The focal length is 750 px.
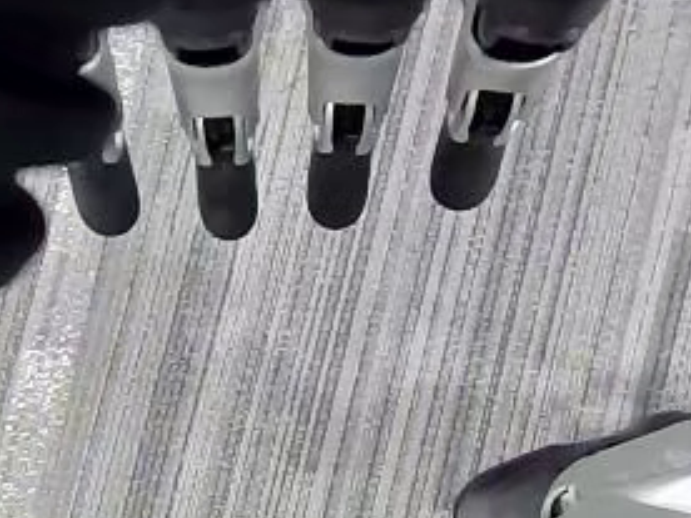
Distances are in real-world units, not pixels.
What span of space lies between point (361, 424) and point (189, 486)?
141 millimetres

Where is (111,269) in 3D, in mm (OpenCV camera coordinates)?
(-189, 7, 599)

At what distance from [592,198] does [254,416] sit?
0.289 meters

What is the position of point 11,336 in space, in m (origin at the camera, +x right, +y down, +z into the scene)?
(-0.277, 0.063, 0.596)

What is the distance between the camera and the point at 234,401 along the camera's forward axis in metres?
0.570

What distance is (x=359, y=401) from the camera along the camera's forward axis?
56.5 cm

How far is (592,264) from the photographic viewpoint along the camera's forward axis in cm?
58.0

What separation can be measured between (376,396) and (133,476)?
7.81 inches

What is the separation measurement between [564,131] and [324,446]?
0.289 metres

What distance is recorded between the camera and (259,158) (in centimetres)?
60.4

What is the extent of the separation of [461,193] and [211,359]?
1.417 feet

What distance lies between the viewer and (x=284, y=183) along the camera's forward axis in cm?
59.8

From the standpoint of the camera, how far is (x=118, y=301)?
59.3 centimetres

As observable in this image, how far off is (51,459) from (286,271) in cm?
24.3

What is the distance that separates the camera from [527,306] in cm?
57.6

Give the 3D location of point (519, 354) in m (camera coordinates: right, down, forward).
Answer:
(0.122, 0.069, 0.568)

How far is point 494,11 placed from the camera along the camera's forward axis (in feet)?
0.384

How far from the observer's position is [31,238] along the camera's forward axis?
6.3 cm
